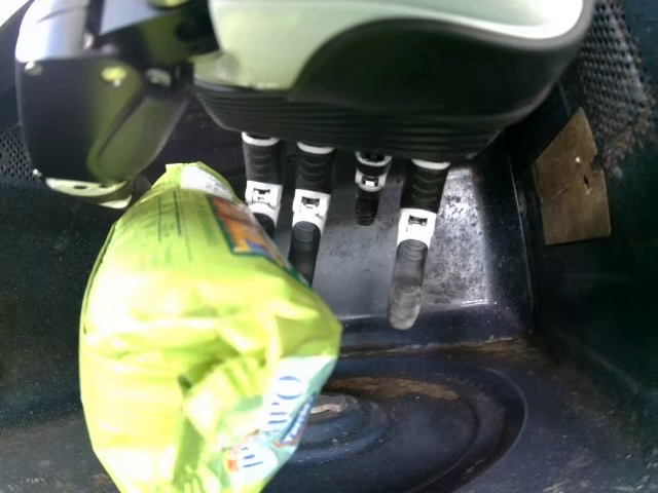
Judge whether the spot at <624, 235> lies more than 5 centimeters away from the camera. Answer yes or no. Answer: yes
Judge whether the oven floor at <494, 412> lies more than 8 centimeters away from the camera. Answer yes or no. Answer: yes
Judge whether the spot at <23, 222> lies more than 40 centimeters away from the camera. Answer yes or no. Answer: no
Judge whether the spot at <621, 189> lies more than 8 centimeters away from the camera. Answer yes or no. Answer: yes
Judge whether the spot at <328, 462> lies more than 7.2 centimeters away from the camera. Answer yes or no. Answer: yes
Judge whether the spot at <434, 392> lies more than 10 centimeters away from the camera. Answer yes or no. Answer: yes
